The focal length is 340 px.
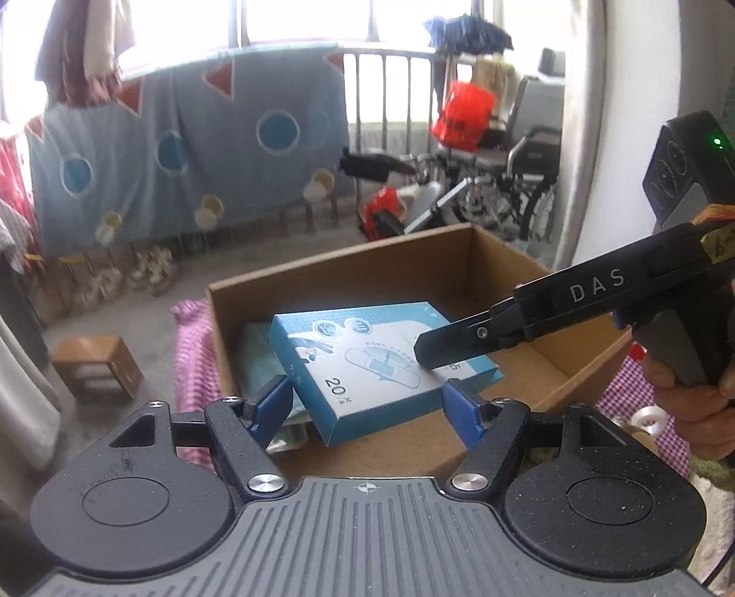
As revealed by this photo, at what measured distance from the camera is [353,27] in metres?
1.41

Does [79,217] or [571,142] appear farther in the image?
[79,217]

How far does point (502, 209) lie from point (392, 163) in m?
0.45

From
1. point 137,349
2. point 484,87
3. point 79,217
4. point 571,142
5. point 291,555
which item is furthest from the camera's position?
point 484,87

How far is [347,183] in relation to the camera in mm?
1715

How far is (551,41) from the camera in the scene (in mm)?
1173

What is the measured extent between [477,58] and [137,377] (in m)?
2.23

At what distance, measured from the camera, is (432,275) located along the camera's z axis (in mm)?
458

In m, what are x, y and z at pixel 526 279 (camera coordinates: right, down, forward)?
(0.195, -0.028, 0.394)

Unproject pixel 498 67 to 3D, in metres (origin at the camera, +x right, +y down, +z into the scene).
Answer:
(0.769, -1.388, 1.580)

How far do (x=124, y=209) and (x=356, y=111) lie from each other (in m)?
1.24

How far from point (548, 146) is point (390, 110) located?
872 millimetres

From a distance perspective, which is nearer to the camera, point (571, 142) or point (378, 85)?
point (571, 142)

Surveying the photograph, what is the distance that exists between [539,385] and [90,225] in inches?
72.68

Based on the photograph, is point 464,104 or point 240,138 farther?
point 240,138

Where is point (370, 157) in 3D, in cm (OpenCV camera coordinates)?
(0.9, -54.1, 120.9)

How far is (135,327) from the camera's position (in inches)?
45.17

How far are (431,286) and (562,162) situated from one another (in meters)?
0.97

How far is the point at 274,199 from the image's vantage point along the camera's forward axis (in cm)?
160.5

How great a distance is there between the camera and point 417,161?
141.7cm

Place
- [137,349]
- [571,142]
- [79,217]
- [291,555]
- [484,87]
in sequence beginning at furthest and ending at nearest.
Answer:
[484,87], [79,217], [137,349], [571,142], [291,555]

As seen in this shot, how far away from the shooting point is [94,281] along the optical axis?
1.28 metres

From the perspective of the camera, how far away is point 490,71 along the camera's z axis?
5.186 feet
